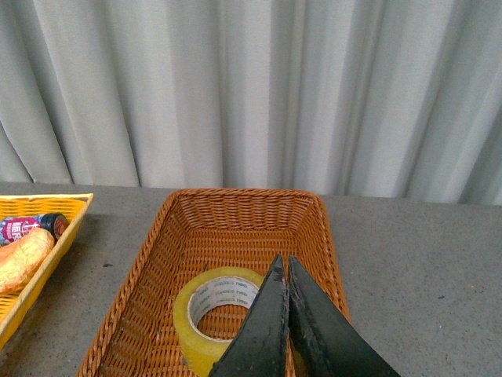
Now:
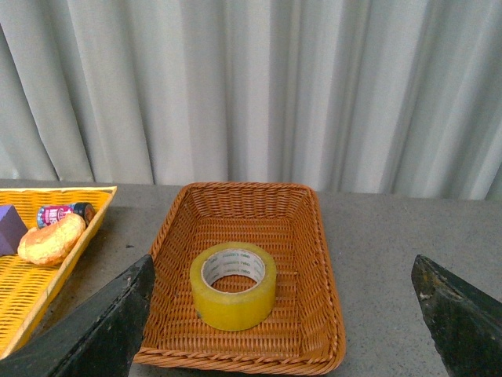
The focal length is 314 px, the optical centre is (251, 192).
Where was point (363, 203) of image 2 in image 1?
[375, 210]
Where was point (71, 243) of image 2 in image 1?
[35, 267]
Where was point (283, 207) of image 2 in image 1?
[286, 217]
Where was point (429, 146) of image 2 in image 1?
[451, 145]
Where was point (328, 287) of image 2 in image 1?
hidden
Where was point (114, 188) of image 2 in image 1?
[91, 196]
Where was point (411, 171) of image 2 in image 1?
[428, 173]
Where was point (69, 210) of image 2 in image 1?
[35, 224]
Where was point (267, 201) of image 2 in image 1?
[267, 210]
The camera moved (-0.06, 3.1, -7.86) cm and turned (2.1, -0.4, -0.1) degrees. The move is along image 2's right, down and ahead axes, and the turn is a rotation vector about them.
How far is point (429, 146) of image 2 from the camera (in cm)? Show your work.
Same point in image 1: (451, 145)
Lens distortion: small
Without the rotation = (451, 145) rotated by (-2.1, 0.4, 0.1) degrees = (453, 157)
Shift in x = 453 - 429 = 24 px
Pixels from centre = 453 - 251 = 202 px
Depth = (focal length * move right - pixels from centre * move ahead) / shift = (314 * (-0.06) - 202 * (-7.86)) / 24 = (-18.84 - (-1587.72)) / 24 = 1568.88 / 24 = 65.4 cm
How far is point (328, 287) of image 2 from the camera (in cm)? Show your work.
Same point in image 1: hidden, so can't triangulate
Estimated depth ≈ 37.4 cm
